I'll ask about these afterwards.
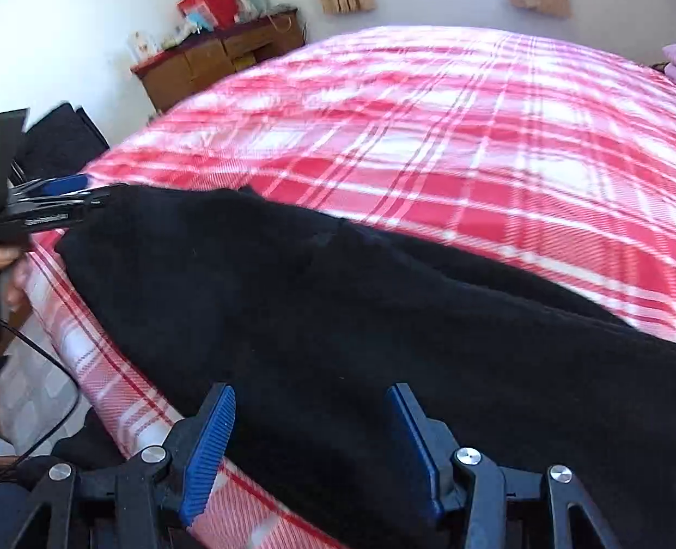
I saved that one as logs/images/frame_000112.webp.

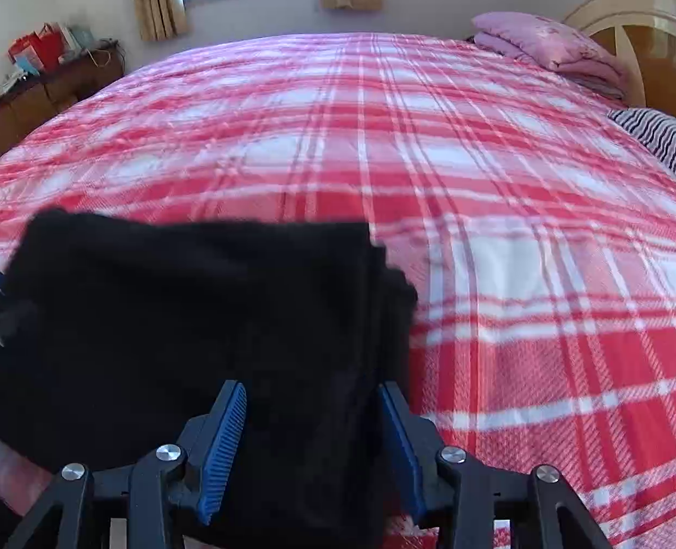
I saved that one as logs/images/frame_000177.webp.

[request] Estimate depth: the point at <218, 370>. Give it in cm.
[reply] 12.4 centimetres
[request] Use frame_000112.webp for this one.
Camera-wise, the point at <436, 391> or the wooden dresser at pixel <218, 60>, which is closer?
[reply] the point at <436, 391>
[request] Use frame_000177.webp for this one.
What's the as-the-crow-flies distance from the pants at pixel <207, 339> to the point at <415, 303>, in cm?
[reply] 9.4 centimetres
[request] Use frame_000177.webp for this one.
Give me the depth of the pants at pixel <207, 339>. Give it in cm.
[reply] 13.1 centimetres
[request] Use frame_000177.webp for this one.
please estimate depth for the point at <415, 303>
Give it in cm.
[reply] 15.2 centimetres
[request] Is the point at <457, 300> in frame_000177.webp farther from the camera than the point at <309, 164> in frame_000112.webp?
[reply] no
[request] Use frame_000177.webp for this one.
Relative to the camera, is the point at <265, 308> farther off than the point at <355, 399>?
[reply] yes
